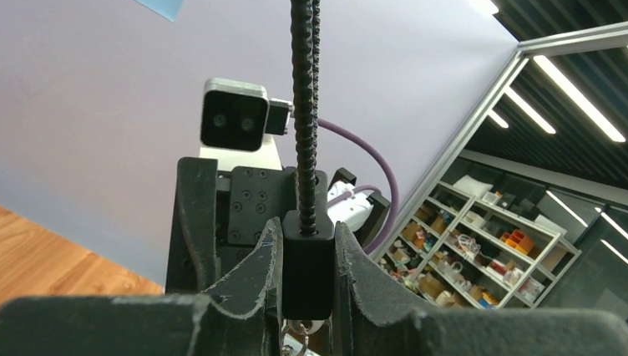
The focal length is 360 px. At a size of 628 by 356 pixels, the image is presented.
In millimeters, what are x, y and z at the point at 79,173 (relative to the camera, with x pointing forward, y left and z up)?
(759, 495, 10)

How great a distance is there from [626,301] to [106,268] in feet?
15.93

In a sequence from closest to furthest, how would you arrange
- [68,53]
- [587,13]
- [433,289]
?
[68,53]
[587,13]
[433,289]

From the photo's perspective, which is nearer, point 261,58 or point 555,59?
point 261,58

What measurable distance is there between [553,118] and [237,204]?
460.2cm

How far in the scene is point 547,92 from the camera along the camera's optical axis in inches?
141.21

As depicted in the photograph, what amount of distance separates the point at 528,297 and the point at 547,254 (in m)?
0.55

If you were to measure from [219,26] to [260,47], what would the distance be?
9.1 cm

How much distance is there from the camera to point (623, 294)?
373.4cm

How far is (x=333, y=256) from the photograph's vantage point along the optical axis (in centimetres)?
12.4

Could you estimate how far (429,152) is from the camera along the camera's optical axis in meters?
0.88

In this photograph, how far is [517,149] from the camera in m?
5.17

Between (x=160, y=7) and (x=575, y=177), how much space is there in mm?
5776

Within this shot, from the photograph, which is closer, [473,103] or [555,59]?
[473,103]

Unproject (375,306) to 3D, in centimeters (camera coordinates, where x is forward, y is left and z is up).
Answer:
(7.0, -1.2, -2.5)

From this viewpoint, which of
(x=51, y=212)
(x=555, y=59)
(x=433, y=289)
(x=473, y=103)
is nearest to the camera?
(x=51, y=212)

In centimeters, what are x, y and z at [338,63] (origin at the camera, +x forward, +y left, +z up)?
(79.9, -5.4, 25.2)

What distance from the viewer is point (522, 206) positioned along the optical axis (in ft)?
16.14

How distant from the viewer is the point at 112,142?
0.76 m

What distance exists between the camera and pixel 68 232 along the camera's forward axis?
2.555 feet

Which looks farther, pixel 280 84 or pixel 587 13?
pixel 587 13

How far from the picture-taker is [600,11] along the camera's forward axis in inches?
89.69

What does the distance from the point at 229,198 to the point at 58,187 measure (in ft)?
2.37
